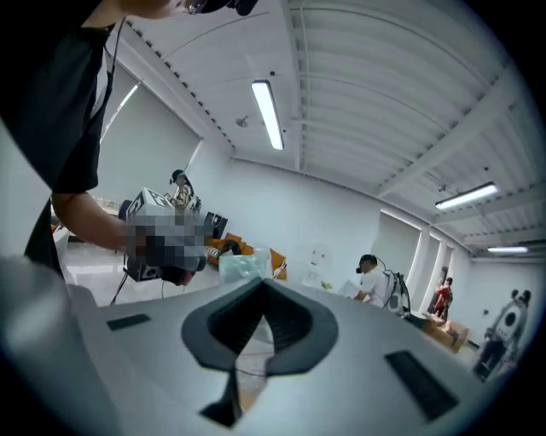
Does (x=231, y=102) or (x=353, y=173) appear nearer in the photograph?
(x=231, y=102)

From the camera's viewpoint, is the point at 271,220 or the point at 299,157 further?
the point at 271,220

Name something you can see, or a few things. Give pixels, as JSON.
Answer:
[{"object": "package", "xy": [241, 266]}]

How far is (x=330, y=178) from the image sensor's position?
2702 mm

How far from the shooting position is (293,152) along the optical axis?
104.04 inches

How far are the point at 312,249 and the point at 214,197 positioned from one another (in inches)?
113.85

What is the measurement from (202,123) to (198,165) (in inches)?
37.61

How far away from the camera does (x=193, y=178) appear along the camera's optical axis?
2.675 metres

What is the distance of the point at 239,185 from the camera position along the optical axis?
132.24 inches

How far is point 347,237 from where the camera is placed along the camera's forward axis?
2574mm

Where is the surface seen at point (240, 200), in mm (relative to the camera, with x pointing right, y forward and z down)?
(-718, 3284, -412)

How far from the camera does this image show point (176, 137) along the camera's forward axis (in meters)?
1.987

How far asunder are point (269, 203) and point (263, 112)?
2.002m

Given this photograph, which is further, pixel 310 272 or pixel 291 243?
pixel 291 243

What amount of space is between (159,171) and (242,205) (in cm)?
200.6

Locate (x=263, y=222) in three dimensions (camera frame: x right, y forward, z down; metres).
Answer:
(-0.112, 3.063, 0.151)

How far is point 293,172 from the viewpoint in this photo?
3.095 metres

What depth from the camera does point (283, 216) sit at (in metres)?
2.973
